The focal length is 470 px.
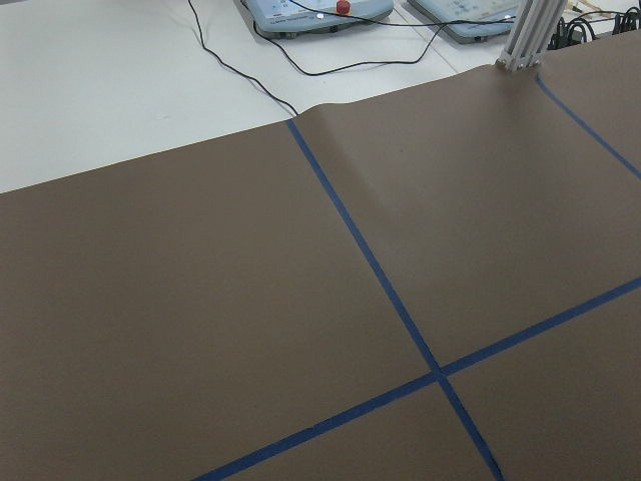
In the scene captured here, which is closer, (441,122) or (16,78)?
(441,122)

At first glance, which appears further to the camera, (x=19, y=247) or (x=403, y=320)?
(x=19, y=247)

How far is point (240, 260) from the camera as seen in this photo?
521 mm

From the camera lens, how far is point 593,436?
0.426m

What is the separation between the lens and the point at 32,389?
0.431 m

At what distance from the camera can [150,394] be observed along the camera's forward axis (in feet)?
1.420

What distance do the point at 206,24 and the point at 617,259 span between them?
872mm

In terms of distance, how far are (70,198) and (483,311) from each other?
0.495m

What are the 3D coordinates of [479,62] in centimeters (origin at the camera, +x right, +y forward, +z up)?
(31.8, 93.7, 36.4)

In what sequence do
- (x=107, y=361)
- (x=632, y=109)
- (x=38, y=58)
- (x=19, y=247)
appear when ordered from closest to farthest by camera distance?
(x=107, y=361) < (x=19, y=247) < (x=632, y=109) < (x=38, y=58)

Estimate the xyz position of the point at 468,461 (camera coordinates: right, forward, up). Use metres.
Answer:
(0.130, 0.409, -0.192)

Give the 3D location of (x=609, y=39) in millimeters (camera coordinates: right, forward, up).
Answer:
(506, 813, 358)

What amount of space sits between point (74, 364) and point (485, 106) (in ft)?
2.053

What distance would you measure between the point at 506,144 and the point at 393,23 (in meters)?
0.504

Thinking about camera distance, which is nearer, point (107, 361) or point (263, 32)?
point (107, 361)

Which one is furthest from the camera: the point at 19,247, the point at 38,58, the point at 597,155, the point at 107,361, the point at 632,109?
the point at 38,58

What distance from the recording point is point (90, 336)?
463mm

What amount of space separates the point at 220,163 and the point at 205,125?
0.228 meters

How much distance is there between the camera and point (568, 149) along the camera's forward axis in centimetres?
64.6

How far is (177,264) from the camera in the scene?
1.689 feet

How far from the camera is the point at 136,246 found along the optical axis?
526 millimetres

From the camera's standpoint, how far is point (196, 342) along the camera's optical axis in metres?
0.464

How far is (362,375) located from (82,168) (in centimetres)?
55.3
